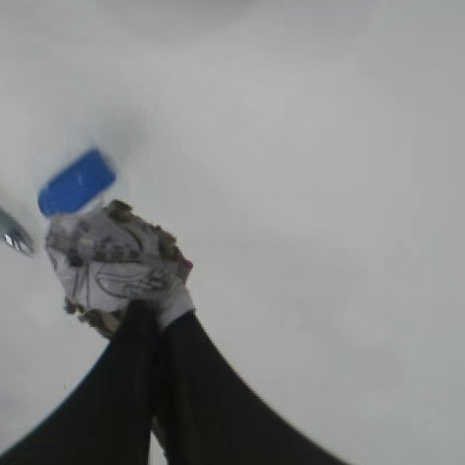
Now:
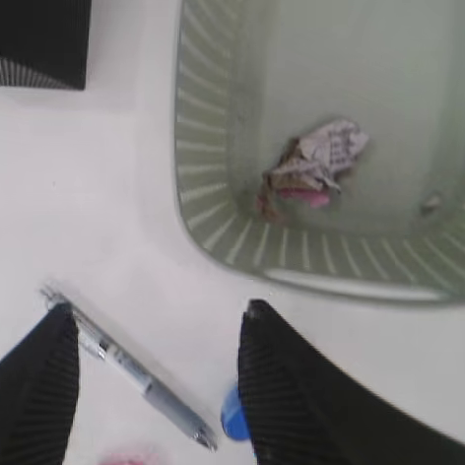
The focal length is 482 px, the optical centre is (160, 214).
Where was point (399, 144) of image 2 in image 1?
out of view
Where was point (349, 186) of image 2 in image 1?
out of view
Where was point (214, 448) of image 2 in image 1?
[31, 252]
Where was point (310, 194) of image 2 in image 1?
out of view
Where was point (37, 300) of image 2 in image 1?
out of view
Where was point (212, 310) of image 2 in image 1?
[32, 87]
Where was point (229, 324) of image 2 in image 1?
[52, 104]
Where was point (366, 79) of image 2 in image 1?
out of view
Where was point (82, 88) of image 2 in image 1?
out of view
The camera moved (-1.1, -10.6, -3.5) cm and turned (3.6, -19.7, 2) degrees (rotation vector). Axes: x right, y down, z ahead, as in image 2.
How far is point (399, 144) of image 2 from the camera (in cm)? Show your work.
In image 1: out of view, so can't triangulate
Estimated depth ≈ 25.8 cm
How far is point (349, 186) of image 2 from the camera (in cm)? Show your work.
In image 1: out of view, so can't triangulate
Estimated depth ≈ 26.6 cm
